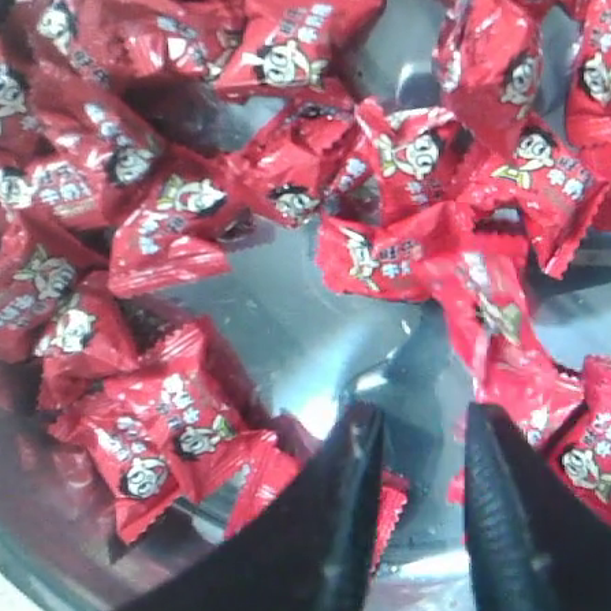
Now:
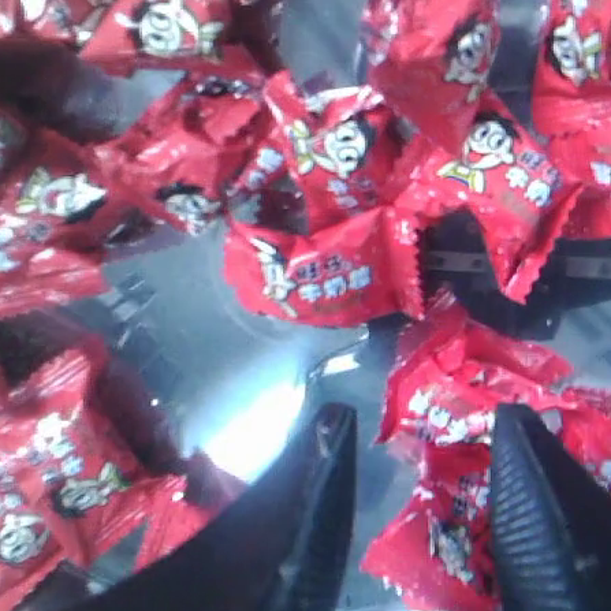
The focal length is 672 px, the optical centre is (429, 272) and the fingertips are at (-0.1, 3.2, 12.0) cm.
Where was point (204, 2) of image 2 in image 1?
[313, 44]
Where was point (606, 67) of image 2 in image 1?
out of view
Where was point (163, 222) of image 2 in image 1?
[267, 219]
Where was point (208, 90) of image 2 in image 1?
[306, 114]
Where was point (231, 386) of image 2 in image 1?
[317, 357]
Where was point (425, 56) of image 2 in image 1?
[486, 83]
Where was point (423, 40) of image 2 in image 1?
[484, 71]
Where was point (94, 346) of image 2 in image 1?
[206, 322]
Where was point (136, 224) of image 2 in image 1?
[240, 224]
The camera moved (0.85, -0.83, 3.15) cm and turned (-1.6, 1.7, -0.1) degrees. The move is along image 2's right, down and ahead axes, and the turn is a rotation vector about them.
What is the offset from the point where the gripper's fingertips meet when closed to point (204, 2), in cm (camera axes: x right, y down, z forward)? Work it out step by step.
Same point in image 1: (313, 44)
Lens distortion: small
With the camera's turn undone = (313, 44) rotated by (1.6, -1.7, 0.1) degrees = (292, 21)
Shift in x = 292 - 204 = 88 px
Pixels from centre = 292 - 429 = -137 px
Depth = (focal length * move right - pixels from centre * move ahead) / shift = (672 * 0.85 - (-137) * 3.15) / 88 = (571.2 - (-431.55)) / 88 = 1002.75 / 88 = 11.4 cm
Right of the camera = (x - centre x) * depth / focal length = (204 - 429) * 11.4 / 672 = -3.8 cm
Down from the camera = (y - centre y) * depth / focal length = (2 - 272) * 11.4 / 672 = -4.6 cm
From the fingertips = (right, down, depth) - fingertips = (-3.8, -4.6, 11.4) - (-0.1, 3.2, 12.0) = (-3.7, -7.8, -0.6) cm
Between the fingers? no
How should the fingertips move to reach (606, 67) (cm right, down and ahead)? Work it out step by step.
Same point in image 1: out of view, so can't triangulate
Depth ≈ 11.6 cm
Right of the camera = (x - centre x) * depth / focal length = (606 - 429) * 11.6 / 672 = 3.1 cm
Down from the camera = (y - centre y) * depth / focal length = (67 - 272) * 11.6 / 672 = -3.5 cm
From the fingertips = (right, down, depth) - fingertips = (3.1, -3.5, 11.6) - (-0.1, 3.2, 12.0) = (3.2, -6.7, -0.4) cm
Between the fingers? no
